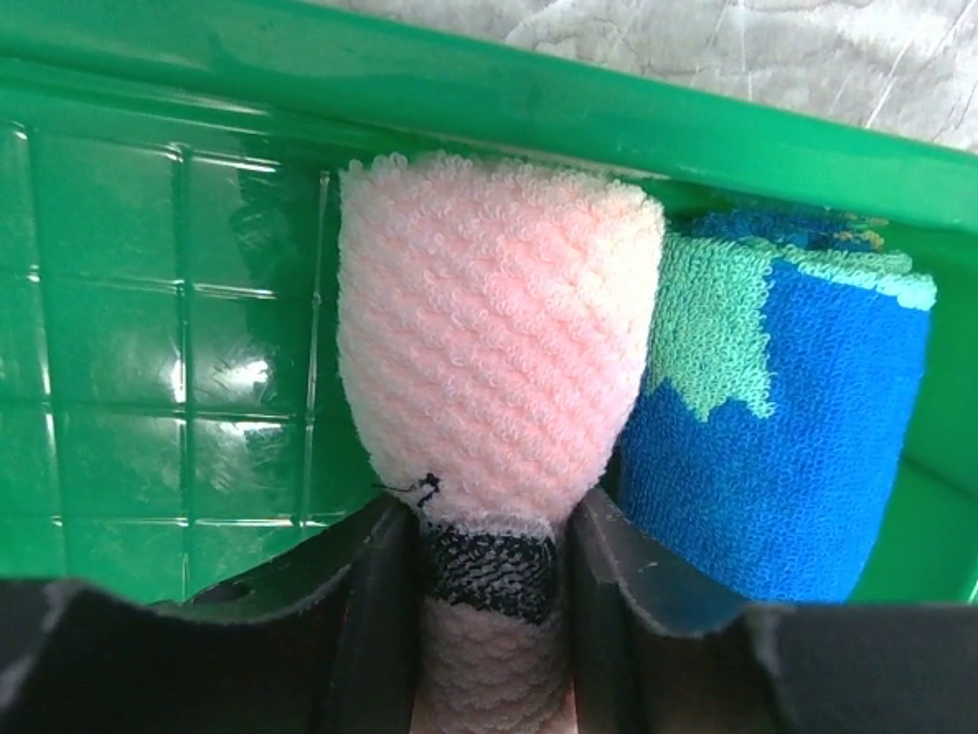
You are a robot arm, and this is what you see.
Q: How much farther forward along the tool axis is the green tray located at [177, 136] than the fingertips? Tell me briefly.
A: It's 3.5 cm.
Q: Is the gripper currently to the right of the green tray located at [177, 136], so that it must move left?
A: Yes.
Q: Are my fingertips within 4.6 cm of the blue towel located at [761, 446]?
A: No.
